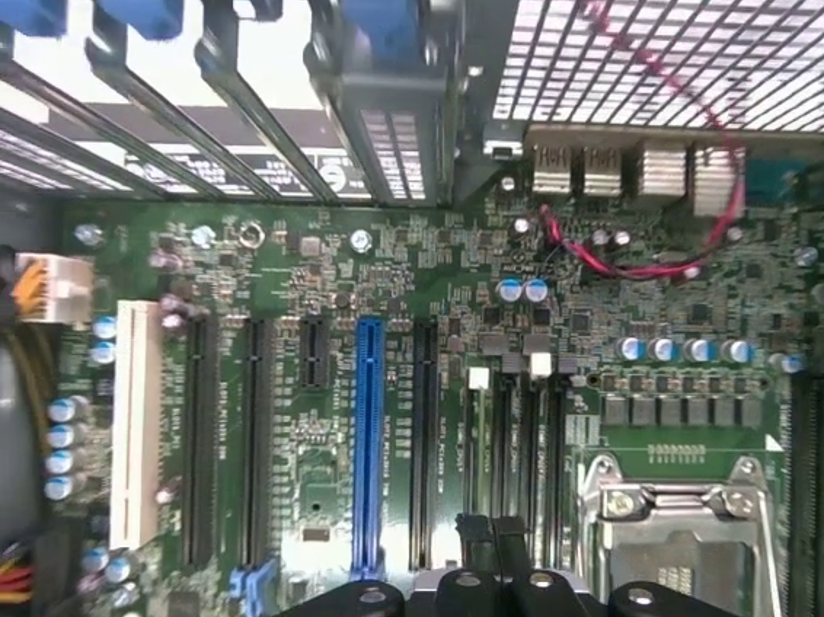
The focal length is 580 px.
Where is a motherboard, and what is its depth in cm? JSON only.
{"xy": [299, 386], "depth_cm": 21.5}
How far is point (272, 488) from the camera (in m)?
0.214
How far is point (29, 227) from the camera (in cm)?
20.5
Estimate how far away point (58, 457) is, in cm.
20.2
